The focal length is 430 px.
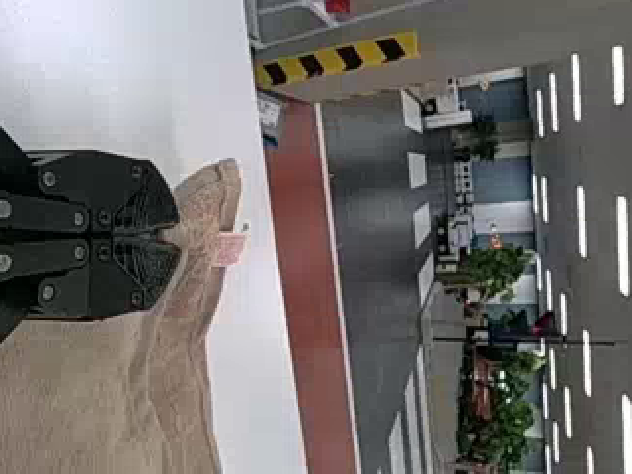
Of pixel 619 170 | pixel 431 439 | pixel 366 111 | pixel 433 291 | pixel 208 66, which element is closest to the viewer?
pixel 208 66

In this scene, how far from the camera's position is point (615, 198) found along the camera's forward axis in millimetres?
5611

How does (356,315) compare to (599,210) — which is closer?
(356,315)

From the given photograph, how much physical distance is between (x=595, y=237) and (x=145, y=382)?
7.91 m

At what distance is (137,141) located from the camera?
1.008 ft

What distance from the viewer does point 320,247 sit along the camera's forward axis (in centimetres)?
292.3

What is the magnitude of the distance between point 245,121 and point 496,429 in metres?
10.89

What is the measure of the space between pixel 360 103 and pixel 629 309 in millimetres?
4343

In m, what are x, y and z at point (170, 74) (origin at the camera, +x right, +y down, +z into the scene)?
(-0.117, -0.132, 0.345)

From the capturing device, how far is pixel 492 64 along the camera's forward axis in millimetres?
2199

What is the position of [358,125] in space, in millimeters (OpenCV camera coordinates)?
(399, -1048, 4004)

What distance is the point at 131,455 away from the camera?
265 millimetres

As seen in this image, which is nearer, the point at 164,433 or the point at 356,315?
the point at 164,433

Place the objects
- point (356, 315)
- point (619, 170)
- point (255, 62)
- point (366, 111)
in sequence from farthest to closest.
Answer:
point (619, 170) → point (366, 111) → point (356, 315) → point (255, 62)

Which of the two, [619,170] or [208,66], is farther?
[619,170]

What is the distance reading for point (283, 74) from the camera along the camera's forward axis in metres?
2.07

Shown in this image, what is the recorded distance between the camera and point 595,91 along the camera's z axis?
20.437 feet

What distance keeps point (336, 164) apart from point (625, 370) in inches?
198.62

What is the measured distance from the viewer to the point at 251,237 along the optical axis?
0.43 meters

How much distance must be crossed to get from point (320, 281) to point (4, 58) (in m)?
2.69

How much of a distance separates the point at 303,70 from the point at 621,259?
5.28 meters

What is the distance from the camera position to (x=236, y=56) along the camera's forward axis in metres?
0.43

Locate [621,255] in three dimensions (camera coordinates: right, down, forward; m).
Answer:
(3.898, 0.240, 5.361)
